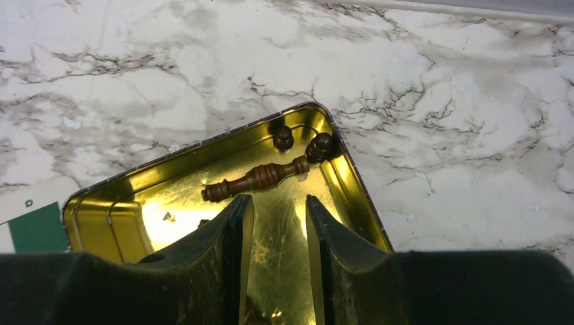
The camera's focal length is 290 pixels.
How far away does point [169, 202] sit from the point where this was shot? about 0.221 meters
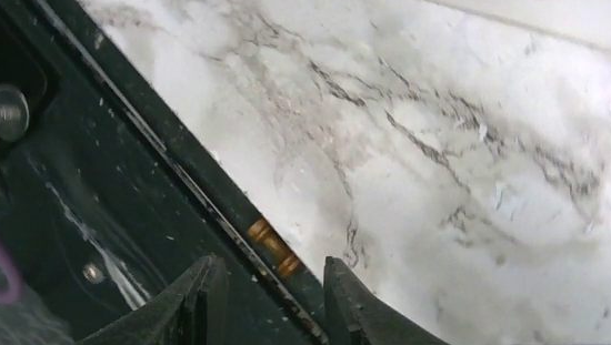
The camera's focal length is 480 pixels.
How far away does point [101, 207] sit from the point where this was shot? about 0.261 meters
